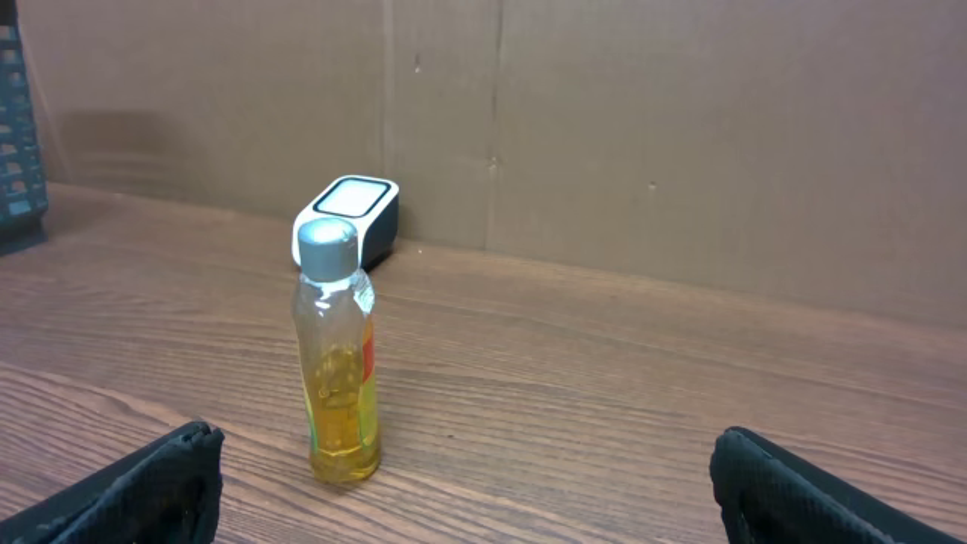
### Seen from the camera, to align the gripper with the silver cap @ x=327, y=234, should I move the gripper left or right? Answer in JSON.
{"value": "left"}

### To get the bottle @ x=334, y=299 out of the picture by the longest sideways route, do I slide it left or right? Answer in JSON.
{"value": "right"}

